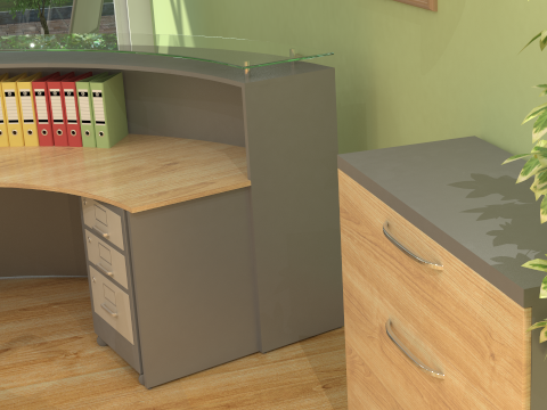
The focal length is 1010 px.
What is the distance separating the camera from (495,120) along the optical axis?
3042mm

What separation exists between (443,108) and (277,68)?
2.47 feet

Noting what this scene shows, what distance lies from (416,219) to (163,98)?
211cm

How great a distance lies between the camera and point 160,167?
3971 mm

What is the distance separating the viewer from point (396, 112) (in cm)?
381

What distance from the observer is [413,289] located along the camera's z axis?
102 inches

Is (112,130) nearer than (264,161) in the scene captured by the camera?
No

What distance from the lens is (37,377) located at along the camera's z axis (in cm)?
392

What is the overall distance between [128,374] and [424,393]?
5.18 ft

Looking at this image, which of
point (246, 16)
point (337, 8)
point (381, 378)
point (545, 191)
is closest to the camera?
point (545, 191)

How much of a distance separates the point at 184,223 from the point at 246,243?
0.93 ft

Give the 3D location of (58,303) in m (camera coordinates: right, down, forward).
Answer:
(-0.95, 0.43, 4.57)

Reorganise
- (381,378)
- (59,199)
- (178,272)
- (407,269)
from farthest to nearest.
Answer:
(59,199), (178,272), (381,378), (407,269)

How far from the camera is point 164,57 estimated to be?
4224 millimetres

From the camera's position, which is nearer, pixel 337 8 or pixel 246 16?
pixel 337 8

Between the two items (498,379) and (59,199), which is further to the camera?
(59,199)

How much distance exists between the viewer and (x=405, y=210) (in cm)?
257

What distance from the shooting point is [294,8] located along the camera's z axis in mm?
4867

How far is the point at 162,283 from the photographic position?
3675 mm

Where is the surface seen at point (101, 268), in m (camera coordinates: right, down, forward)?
(-0.64, 0.23, 3.83)

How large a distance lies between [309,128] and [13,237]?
1.74 m

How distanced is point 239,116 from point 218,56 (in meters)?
0.39

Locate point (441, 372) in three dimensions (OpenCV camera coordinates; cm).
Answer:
(41, 41, 249)
